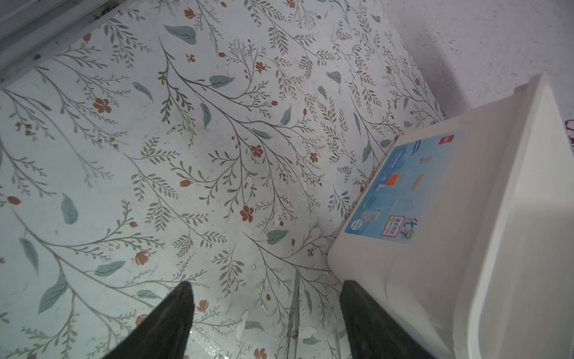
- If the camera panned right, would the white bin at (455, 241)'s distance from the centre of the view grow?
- No.
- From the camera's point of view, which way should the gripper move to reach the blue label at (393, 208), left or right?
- Right.
